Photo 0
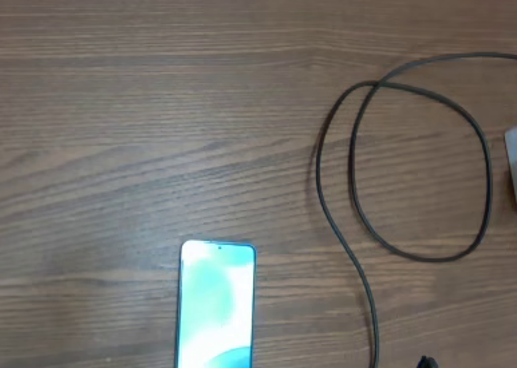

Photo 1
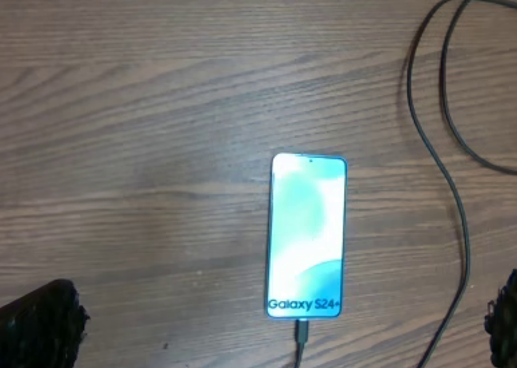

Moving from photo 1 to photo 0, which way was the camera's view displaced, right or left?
Right.
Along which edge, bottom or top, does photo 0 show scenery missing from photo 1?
Top.
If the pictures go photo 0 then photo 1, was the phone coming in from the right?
No.
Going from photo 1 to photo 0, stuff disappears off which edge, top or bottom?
Bottom.
